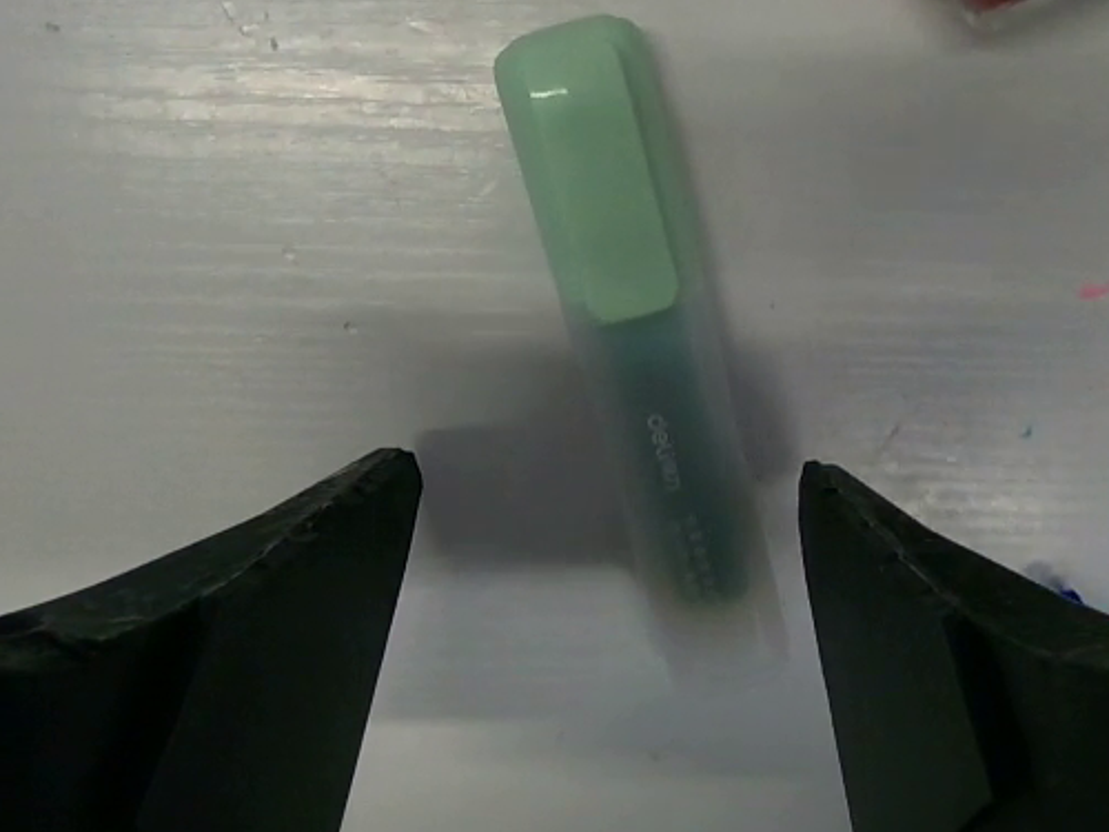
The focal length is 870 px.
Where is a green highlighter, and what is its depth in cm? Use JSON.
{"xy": [580, 85], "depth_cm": 13.1}
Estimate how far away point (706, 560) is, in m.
0.15
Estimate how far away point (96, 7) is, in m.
0.14
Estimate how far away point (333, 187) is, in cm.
14.5
